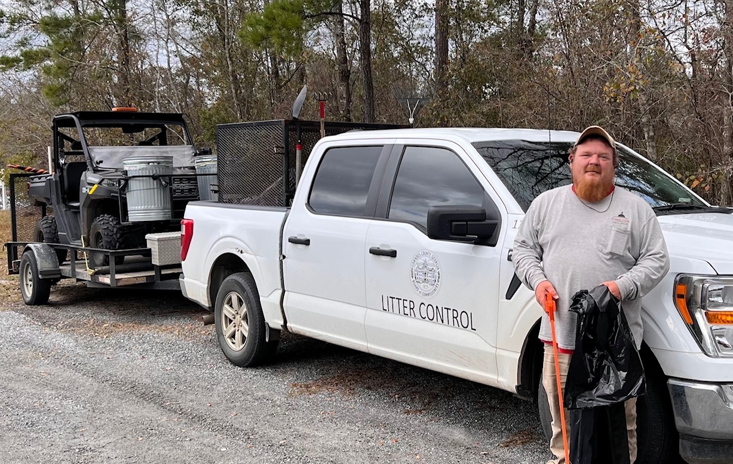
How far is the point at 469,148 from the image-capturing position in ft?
16.6

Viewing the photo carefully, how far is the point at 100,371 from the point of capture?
720 centimetres

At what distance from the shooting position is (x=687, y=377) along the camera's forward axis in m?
3.78

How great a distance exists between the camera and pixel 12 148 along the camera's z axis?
77.8 ft

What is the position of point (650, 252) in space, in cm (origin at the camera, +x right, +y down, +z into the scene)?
(129, 9, 368)

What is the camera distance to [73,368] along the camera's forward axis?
7.34 meters

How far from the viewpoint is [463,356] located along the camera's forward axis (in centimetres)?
483

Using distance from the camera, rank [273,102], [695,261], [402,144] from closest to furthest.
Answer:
[695,261]
[402,144]
[273,102]

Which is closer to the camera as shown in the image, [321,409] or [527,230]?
[527,230]

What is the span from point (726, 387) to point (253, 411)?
3.28 m

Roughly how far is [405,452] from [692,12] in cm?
635

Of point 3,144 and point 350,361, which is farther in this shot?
point 3,144

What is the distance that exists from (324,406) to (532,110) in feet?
21.6

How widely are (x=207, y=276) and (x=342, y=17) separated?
9.18 meters

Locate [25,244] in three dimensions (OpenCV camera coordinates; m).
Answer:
(-4.50, 0.17, 11.04)

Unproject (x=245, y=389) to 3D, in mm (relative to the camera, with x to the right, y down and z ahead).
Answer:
(-932, 1221, 6405)

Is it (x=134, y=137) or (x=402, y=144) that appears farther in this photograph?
(x=134, y=137)

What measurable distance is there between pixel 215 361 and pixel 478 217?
368 centimetres

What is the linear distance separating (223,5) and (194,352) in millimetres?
13085

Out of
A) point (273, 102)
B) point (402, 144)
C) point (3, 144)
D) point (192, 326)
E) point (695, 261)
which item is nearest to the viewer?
point (695, 261)

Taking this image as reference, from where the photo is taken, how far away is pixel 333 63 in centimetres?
1878

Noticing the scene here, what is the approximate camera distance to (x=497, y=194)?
15.5ft

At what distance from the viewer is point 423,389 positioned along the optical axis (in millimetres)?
6245
